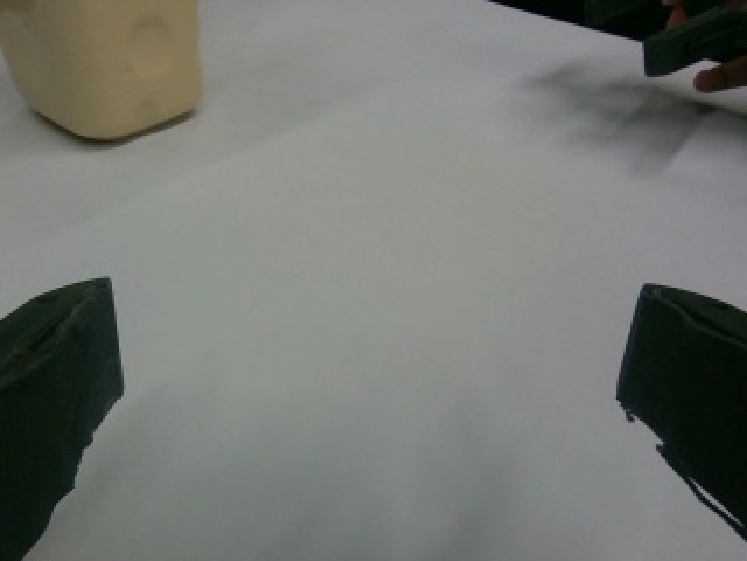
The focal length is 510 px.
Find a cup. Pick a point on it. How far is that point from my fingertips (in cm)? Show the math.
Where the fingertips would meet: pixel (367, 289), depth ~ 11.2 cm
Cup: pixel (101, 59), depth ~ 23.7 cm
Ahead = object depth - fingertip depth = 23.7 - 11.2 = 12.5 cm
Right of the fingertips ~ -11.4 cm
Down from the fingertips ~ -10.6 cm
Straight-line distance = sqrt(ahead**2 + right**2 + down**2) = sqrt(12.5**2 + (-11.4)**2 + (-10.6)**2) = 20.0 cm
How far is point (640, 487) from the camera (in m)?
0.153
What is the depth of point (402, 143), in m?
0.299
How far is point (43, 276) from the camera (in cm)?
19.7
